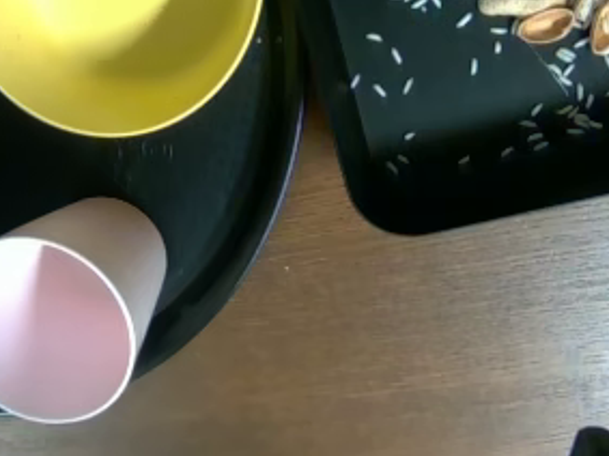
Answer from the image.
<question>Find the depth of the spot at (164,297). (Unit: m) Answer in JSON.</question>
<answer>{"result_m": 0.331}</answer>
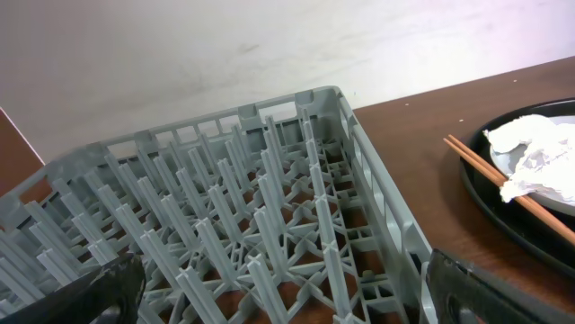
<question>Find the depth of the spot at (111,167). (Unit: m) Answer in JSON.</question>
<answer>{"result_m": 0.495}</answer>
